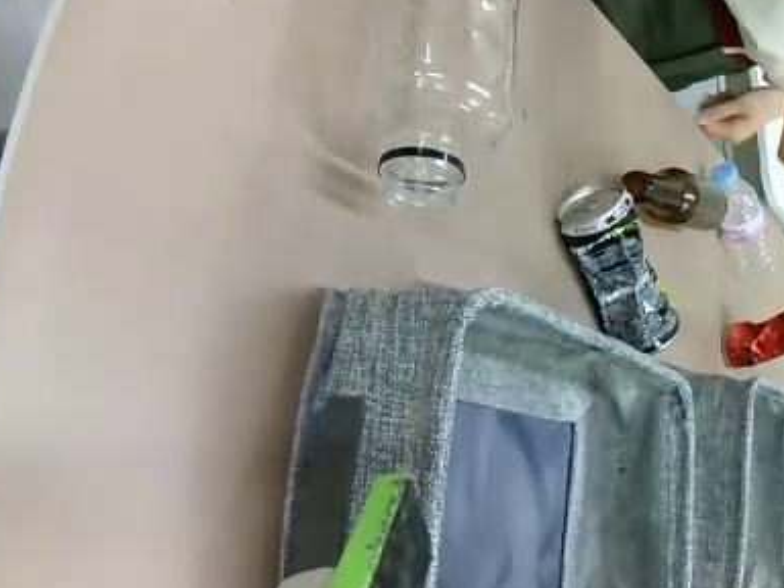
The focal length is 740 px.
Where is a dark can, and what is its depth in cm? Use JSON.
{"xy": [599, 215], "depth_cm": 50.4}
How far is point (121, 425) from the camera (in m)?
0.244
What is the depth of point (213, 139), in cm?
29.4
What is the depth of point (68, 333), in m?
0.231
